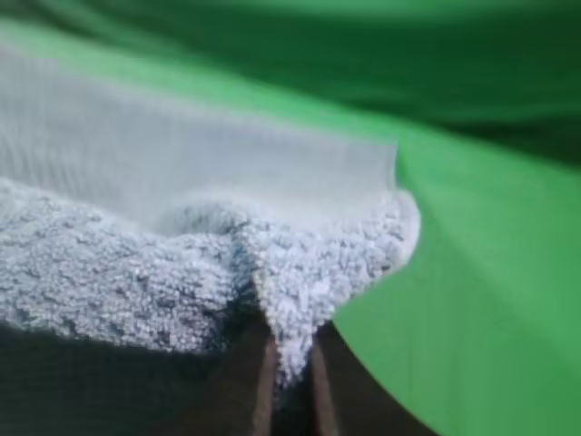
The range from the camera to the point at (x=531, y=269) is 443 mm.
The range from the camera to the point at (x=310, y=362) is 97 mm.
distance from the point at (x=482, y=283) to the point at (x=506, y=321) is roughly 38 mm
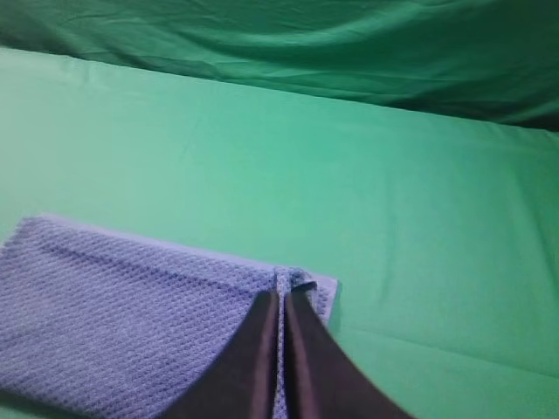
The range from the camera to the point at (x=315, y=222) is 555 mm.
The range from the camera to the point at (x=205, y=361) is 439 mm.
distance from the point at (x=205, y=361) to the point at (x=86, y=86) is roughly 503 mm
